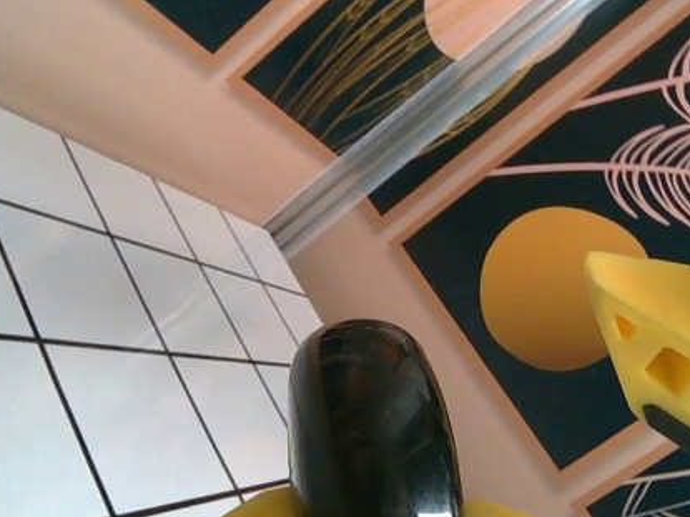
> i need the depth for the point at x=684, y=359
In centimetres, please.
Roughly 15 cm from the viewpoint.
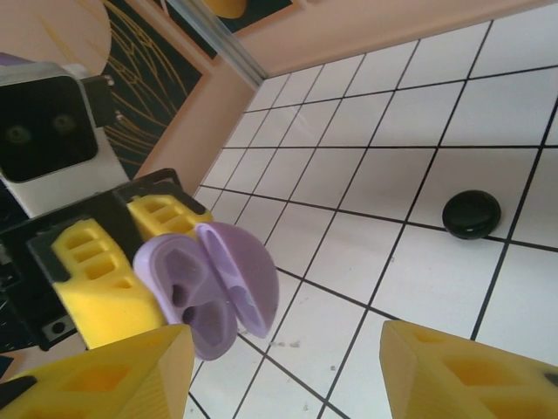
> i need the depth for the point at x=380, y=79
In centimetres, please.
Roughly 53 cm from the viewpoint.
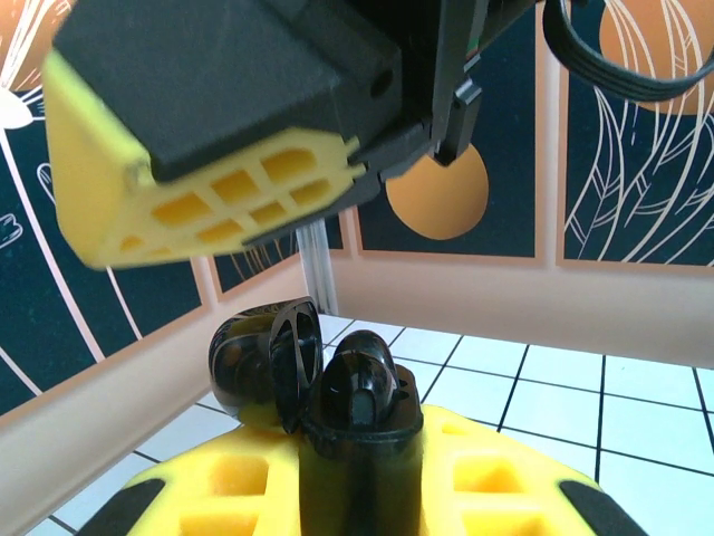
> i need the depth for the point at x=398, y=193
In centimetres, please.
Roughly 76 cm from the viewpoint.
